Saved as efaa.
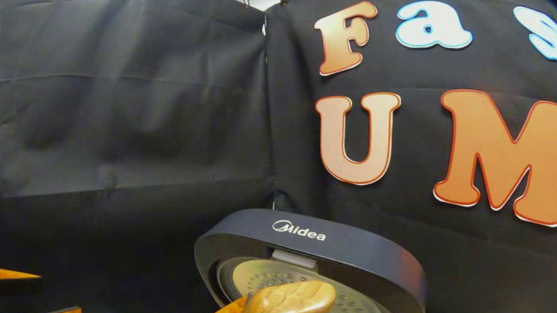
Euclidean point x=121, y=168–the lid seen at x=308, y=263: 0.779 metres
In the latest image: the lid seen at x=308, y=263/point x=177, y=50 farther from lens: point x=177, y=50
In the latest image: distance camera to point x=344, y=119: 0.737 metres
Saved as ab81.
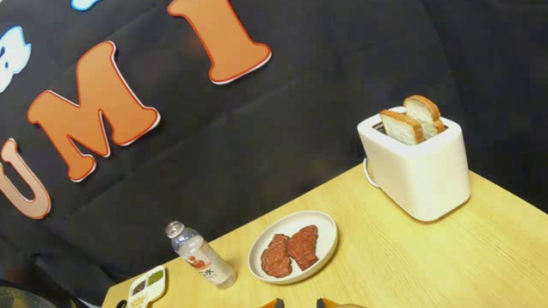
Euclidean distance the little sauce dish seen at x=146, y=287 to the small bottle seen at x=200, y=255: 0.352 metres
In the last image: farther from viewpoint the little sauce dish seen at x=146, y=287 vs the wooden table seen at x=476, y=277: the little sauce dish
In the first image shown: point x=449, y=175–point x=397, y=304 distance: 0.521 metres
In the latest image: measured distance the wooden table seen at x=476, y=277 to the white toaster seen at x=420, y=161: 0.205 metres
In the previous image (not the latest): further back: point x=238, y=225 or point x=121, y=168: point x=121, y=168
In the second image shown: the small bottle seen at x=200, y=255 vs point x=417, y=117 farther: the small bottle seen at x=200, y=255
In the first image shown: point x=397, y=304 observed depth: 0.106 metres
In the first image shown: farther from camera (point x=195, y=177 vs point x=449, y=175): point x=195, y=177
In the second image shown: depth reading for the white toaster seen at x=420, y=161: 0.353 metres
